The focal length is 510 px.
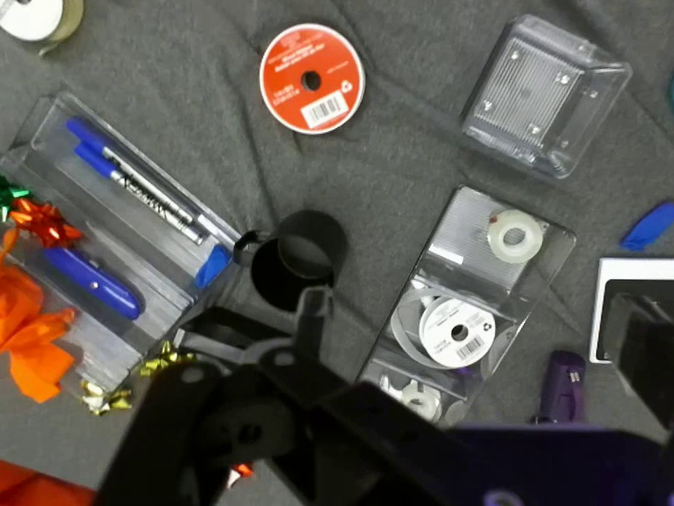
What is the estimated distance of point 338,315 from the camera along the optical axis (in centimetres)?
61.7

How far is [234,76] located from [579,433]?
51.3cm

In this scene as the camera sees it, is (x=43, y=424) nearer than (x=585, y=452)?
No

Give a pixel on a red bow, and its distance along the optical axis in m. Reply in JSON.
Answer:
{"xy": [44, 221], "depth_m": 0.563}

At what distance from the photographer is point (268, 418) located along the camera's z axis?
0.114 m

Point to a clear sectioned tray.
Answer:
[466, 218]

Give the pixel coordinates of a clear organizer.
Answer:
(132, 249)

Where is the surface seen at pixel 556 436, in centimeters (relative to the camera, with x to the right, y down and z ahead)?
(4.0, 3.3, 9.0)

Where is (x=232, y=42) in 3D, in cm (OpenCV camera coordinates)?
(-10.3, -20.9, 52.3)

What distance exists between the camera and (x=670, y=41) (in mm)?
453

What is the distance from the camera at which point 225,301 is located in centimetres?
62.8

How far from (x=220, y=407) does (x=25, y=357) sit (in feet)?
1.874

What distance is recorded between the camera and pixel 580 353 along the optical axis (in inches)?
22.85

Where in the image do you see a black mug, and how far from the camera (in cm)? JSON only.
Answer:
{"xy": [321, 235], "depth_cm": 51.1}

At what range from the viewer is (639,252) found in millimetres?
528

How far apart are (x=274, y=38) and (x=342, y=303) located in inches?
11.65

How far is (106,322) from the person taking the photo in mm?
606

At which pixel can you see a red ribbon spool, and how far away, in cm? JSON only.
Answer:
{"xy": [290, 74], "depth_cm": 50.6}

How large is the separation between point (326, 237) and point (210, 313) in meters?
0.185

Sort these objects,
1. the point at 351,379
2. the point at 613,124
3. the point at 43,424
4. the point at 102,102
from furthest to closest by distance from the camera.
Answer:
1. the point at 43,424
2. the point at 351,379
3. the point at 102,102
4. the point at 613,124

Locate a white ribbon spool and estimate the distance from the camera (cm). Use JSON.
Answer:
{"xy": [441, 327], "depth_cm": 56.7}

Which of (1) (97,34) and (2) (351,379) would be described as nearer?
(1) (97,34)

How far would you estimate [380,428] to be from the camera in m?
0.085
